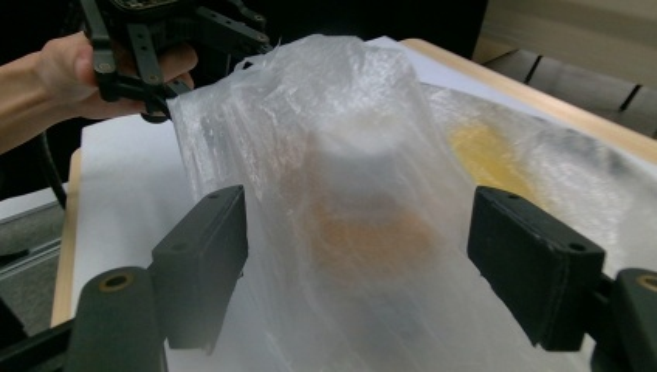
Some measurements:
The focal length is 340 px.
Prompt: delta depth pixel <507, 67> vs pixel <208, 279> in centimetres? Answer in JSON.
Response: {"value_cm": 186.9}

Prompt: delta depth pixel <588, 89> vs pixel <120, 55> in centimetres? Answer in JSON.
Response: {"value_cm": 145.7}

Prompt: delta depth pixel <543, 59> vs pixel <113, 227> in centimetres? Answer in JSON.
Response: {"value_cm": 160.8}

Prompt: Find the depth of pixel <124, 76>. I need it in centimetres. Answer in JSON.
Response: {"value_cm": 19.4}

